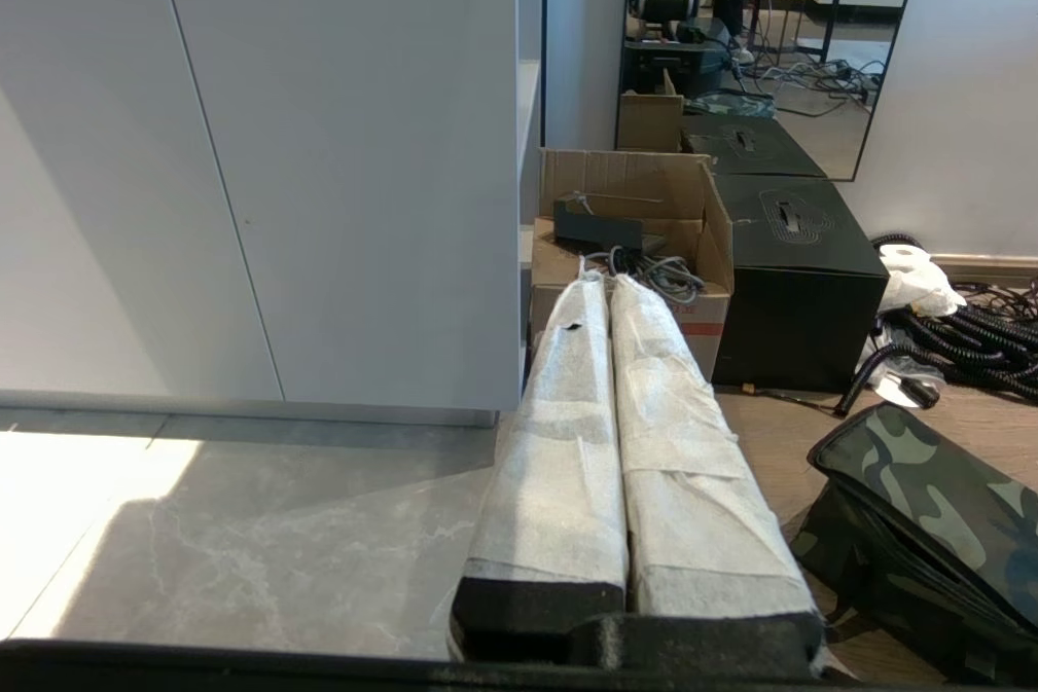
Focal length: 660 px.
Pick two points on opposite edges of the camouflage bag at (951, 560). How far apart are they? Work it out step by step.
Actual span: about 23.8 cm
Opposite edges: (903, 642), (1002, 473)
Span in the image = sqrt((1002 - 903)^2 + (642 - 473)^2) = 196 px
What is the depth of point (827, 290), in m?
1.053
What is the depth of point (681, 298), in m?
1.001
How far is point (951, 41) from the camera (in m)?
1.208
